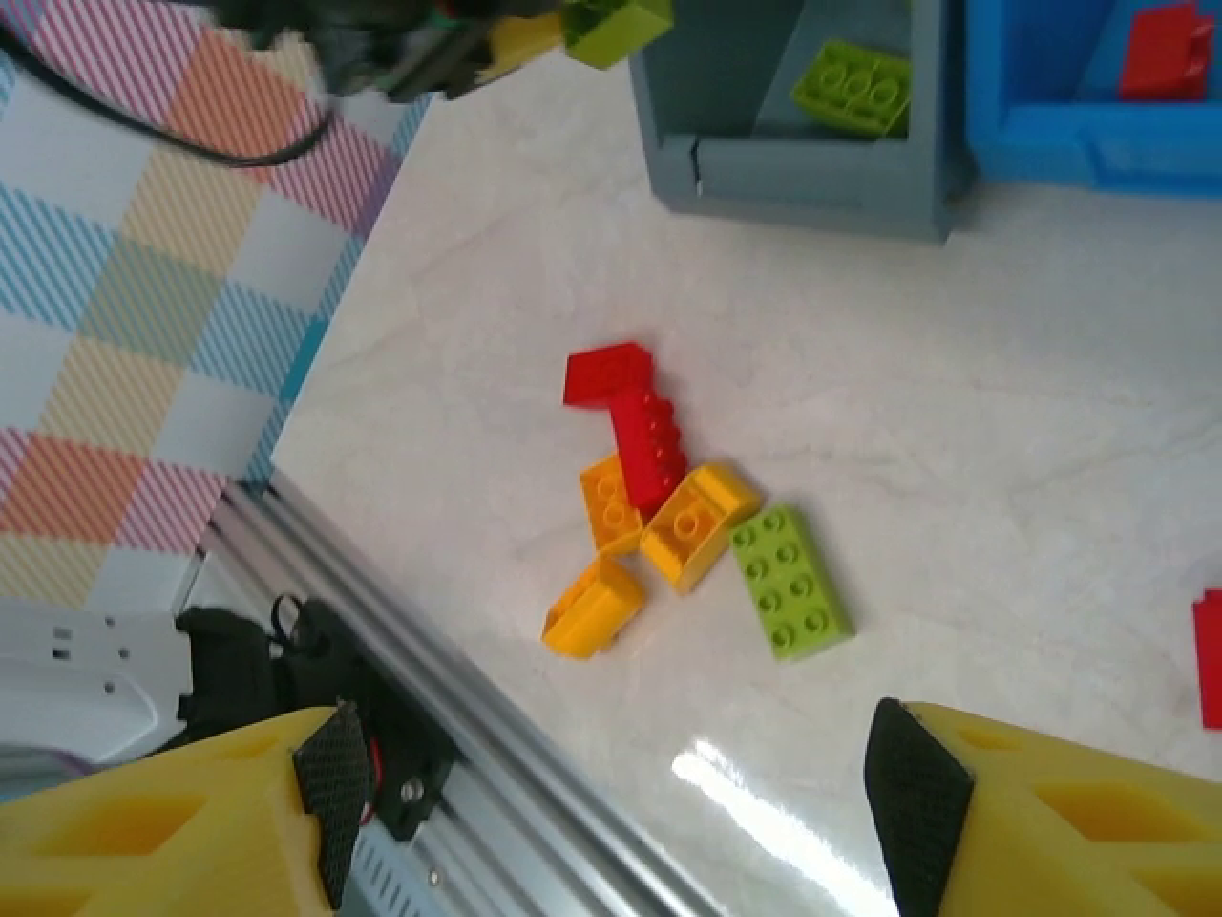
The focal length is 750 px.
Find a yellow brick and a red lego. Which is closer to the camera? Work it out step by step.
Yellow brick: at (684, 539), depth ≈ 36.9 cm
Red lego: at (600, 373), depth ≈ 42.1 cm
Comparison: 36.9 < 42.1
Answer: yellow brick
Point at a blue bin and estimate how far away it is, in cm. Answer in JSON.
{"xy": [1045, 58], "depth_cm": 28.5}
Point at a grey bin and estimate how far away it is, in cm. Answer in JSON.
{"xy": [736, 151], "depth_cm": 34.9}
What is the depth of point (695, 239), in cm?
43.0
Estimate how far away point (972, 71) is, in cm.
26.8
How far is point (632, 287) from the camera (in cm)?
45.2
